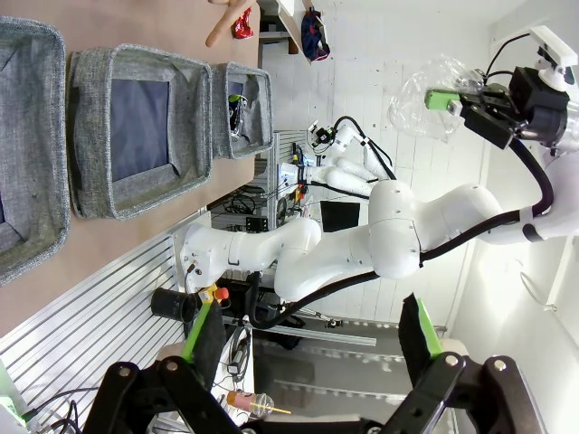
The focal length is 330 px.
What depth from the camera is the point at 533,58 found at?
80.94 inches

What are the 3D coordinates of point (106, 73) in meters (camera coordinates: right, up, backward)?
(-0.207, 0.165, -0.299)

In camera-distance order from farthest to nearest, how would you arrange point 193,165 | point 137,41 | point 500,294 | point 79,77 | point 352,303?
point 352,303, point 500,294, point 193,165, point 137,41, point 79,77

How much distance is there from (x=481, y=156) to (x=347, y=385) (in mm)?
2839

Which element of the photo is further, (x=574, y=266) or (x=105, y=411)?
(x=574, y=266)

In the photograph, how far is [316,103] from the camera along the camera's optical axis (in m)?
3.534

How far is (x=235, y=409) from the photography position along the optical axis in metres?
1.117

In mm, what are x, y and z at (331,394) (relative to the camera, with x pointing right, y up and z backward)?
(395, -1745, -2993)

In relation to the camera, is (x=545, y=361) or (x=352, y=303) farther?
(x=352, y=303)

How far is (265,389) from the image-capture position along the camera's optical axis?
121.18 inches

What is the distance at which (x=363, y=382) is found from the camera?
3.110 meters

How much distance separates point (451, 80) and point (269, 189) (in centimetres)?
171.0

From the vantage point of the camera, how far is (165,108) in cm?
54.3

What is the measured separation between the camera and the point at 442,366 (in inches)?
3.51

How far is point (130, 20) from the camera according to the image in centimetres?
40.4

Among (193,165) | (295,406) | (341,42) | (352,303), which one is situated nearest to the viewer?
(193,165)

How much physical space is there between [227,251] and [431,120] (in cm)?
69.7

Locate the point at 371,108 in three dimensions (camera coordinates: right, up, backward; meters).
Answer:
(0.863, 1.236, -3.388)

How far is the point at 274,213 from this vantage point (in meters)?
2.080

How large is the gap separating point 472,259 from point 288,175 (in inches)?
97.53

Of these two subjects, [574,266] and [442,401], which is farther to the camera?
[574,266]

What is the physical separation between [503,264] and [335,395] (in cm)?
206.5

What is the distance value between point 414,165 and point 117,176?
133.81 inches
